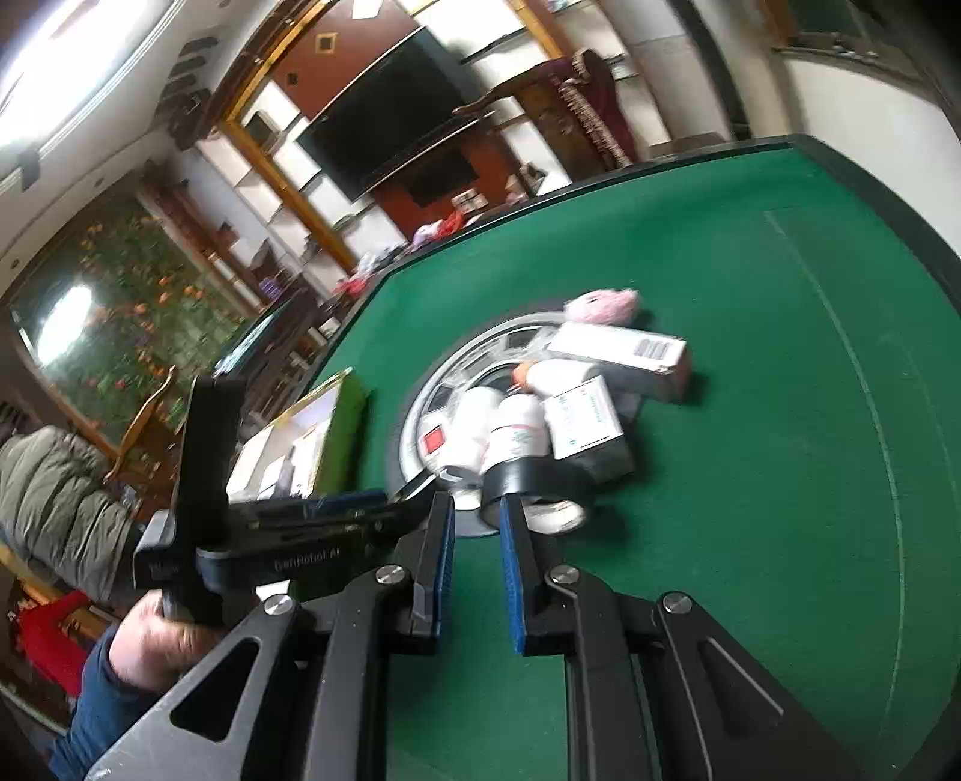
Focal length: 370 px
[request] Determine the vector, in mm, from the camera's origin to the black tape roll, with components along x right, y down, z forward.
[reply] [39, 38, 167]
